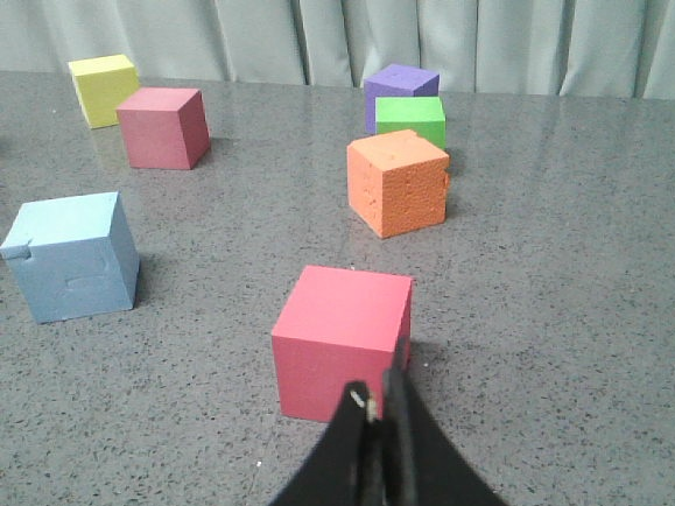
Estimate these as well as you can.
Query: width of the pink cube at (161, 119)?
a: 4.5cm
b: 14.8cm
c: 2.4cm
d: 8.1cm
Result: d
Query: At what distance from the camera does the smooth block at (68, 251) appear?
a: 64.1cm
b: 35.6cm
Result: b
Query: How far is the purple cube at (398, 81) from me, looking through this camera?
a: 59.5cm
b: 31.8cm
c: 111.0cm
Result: a
